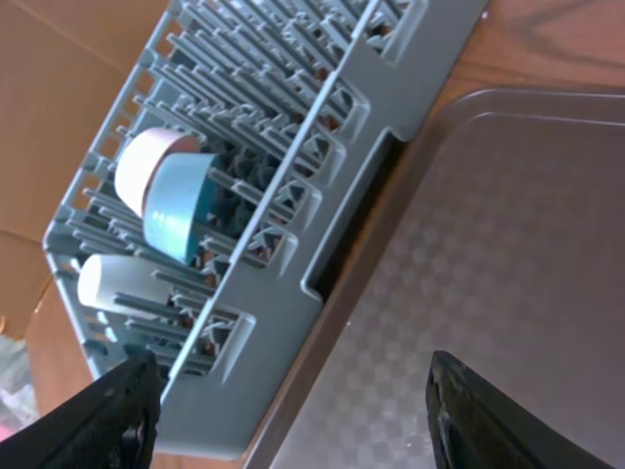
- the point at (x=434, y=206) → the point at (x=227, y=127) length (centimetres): 30.6
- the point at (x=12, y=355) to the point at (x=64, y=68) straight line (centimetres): 60.1
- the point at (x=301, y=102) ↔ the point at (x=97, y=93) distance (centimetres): 56.2
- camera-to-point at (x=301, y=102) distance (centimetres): 43.0
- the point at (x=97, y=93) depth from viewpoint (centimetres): 79.2
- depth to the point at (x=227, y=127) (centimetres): 52.8
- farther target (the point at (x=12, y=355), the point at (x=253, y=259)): point at (x=12, y=355)
